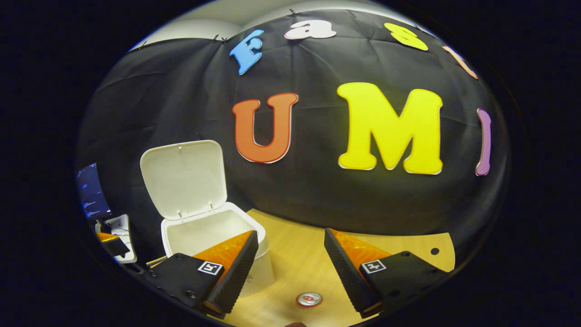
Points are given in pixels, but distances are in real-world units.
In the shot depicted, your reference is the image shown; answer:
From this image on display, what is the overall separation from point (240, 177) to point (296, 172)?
1.059 feet

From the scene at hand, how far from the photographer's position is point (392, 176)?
39.2 centimetres

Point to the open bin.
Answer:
(204, 235)

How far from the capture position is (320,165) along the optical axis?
1.638ft

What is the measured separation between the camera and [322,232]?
0.59m

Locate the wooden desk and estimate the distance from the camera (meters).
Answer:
[299,259], 0.437 meters

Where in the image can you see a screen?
(91, 190)

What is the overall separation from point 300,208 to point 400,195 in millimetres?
408

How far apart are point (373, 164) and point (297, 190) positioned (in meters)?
0.31

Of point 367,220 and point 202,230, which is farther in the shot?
point 367,220

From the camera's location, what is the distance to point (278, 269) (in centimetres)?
38.2

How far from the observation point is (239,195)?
0.75 meters

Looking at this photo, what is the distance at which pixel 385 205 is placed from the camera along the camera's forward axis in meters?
0.43

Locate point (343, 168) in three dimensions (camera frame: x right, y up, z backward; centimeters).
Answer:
(17.6, -0.1, -46.6)

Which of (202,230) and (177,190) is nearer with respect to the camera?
(177,190)

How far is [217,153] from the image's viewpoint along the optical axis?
1.039ft

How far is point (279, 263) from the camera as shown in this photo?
0.41 m

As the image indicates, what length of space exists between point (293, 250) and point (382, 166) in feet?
1.57

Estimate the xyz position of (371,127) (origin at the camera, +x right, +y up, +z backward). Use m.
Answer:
(0.251, 0.142, -0.386)

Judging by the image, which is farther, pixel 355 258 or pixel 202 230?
pixel 202 230
